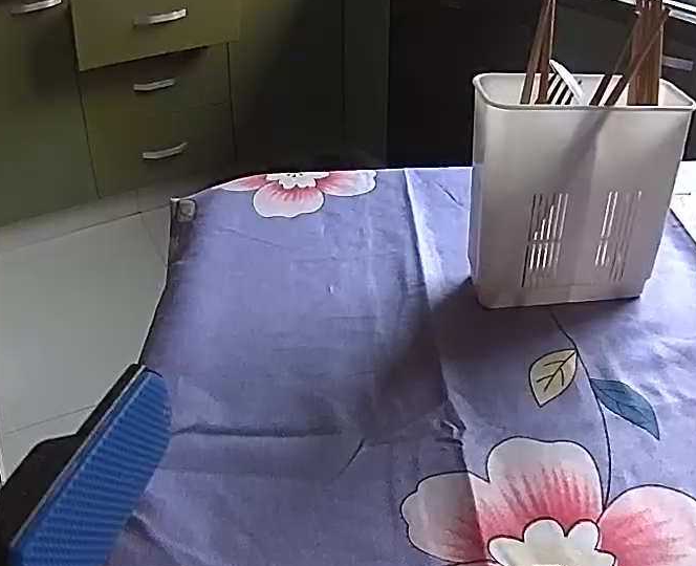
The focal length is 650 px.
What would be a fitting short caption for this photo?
Utensil holder on a floral tablecloth

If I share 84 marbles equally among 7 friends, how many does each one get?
Each friend gets 12 marbles.

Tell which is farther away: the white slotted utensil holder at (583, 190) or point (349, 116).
Point (349, 116)

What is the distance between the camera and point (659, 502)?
Approximately 315 millimetres

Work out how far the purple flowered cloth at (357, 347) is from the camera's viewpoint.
Approximately 438 millimetres

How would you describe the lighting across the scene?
Uneven, with dim corners and soft shadows

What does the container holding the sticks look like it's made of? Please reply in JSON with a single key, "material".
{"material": "plastic"}

